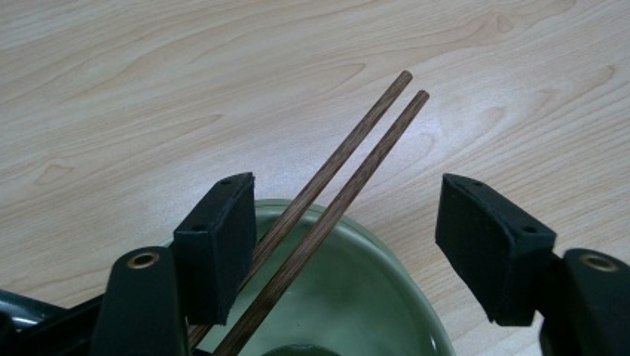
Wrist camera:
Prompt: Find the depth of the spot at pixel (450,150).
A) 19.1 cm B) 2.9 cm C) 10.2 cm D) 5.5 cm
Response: A)

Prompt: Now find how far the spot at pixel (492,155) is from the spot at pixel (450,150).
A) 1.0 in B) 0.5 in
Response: A)

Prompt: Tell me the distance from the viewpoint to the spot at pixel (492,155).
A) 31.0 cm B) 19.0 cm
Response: B)

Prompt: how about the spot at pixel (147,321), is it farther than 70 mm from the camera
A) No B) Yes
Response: A)

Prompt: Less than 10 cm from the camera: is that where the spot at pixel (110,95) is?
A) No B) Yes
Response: A)

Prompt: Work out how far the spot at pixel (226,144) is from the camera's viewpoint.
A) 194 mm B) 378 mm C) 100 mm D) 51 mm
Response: A)

